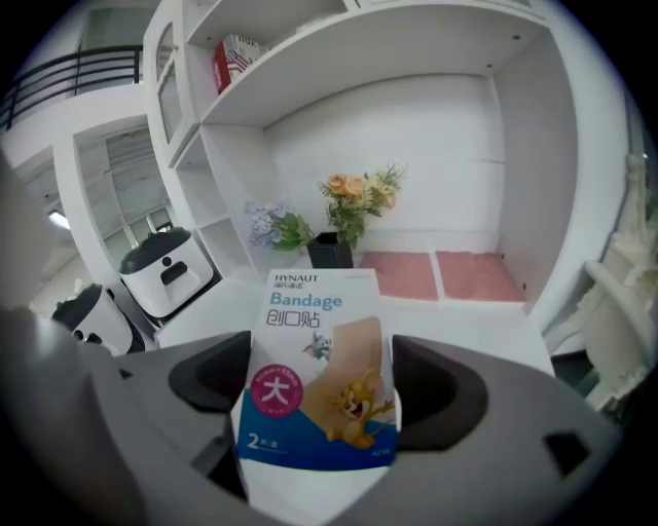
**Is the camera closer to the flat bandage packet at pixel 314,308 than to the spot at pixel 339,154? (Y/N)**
Y

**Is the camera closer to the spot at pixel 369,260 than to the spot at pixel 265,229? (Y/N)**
N

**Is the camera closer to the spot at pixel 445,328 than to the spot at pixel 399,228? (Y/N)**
Y

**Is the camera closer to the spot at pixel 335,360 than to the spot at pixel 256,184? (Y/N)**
Y

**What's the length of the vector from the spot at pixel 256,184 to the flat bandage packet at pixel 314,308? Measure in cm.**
approximately 47.2 cm

